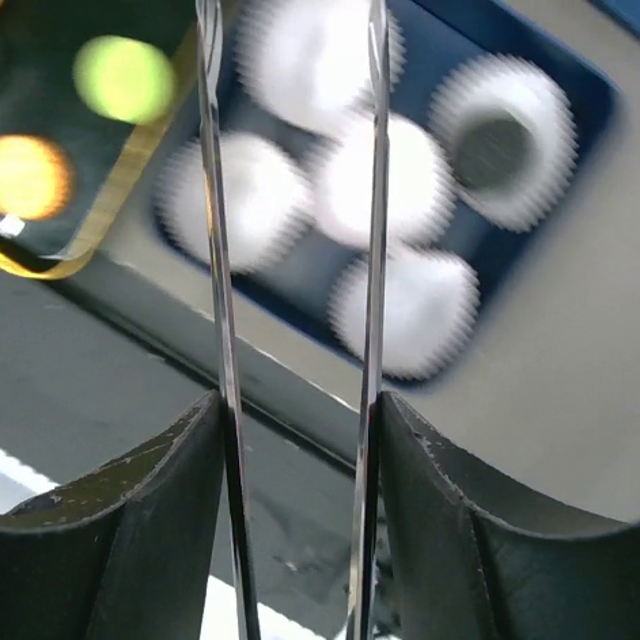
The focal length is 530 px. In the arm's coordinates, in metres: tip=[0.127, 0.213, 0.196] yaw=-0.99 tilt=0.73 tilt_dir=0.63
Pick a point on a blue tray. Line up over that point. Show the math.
Blue tray: at (292, 288)
Where the gripper would land: (317, 318)
Gap right in the image ≈ -0.016 m
Gap up in the image ≈ 0.019 m
Image right, in the arm's axes = (cos(yaw), sin(yaw)) = (cos(-0.99), sin(-0.99)) = (0.549, -0.836)
Image up, in the arm's axes = (-sin(yaw), cos(yaw)) = (0.836, 0.549)
Move = gap right × image right + gap up × image up = -0.016 × (0.549, -0.836) + 0.019 × (0.836, 0.549) = (0.007, 0.024) m
Target = tip + move = (0.127, 0.213) + (0.007, 0.024) = (0.134, 0.237) m
Distance to move = √(0.007² + 0.024²) = 0.025 m
Lined up before moving (within 0.02 m)? 0.025 ≥ 0.02, so no
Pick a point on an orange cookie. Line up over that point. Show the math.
Orange cookie: at (21, 173)
Where the gripper would land: (317, 318)
Gap right in the image ≈ -0.175 m
Gap up in the image ≈ 0.086 m
Image right, in the arm's axes = (cos(yaw), sin(yaw)) = (cos(-0.99), sin(-0.99)) = (0.549, -0.836)
Image up, in the arm's axes = (-sin(yaw), cos(yaw)) = (0.836, 0.549)
Move = gap right × image right + gap up × image up = -0.175 × (0.549, -0.836) + 0.086 × (0.836, 0.549) = (-0.024, 0.194) m
Target = tip + move = (0.127, 0.213) + (-0.024, 0.194) = (0.103, 0.407) m
Distance to move = √((-0.024)² + 0.194²) = 0.195 m
Lined up before moving (within 0.02 m)? 0.195 ≥ 0.02, so no
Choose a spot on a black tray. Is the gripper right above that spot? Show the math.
Black tray: at (41, 33)
Where the gripper would land: (317, 318)
Gap right in the image ≈ -0.162 m
Gap up in the image ≈ 0.166 m
Image right, in the arm's axes = (cos(yaw), sin(yaw)) = (cos(-0.99), sin(-0.99)) = (0.549, -0.836)
Image up, in the arm's axes = (-sin(yaw), cos(yaw)) = (0.836, 0.549)
Move = gap right × image right + gap up × image up = -0.162 × (0.549, -0.836) + 0.166 × (0.836, 0.549) = (0.050, 0.227) m
Target = tip + move = (0.127, 0.213) + (0.050, 0.227) = (0.177, 0.440) m
Distance to move = √(0.050² + 0.227²) = 0.232 m
Lined up (within 0.02 m)? 0.232 ≥ 0.02, so no
